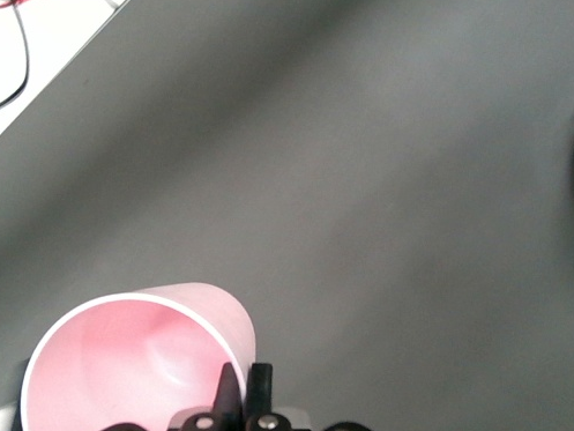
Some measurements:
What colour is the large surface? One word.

Grey

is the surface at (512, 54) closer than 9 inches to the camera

no

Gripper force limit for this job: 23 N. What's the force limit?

The gripper force limit is 23 N.

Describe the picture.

A pink cup lies by the black fingers of a gripper, in front of a plain grey surface, with a bit of white and a dark cable in the top left corner.

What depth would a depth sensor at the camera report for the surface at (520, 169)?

21.7 inches

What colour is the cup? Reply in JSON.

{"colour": "pink"}

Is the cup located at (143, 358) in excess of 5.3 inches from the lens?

yes

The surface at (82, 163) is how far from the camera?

22.3 inches

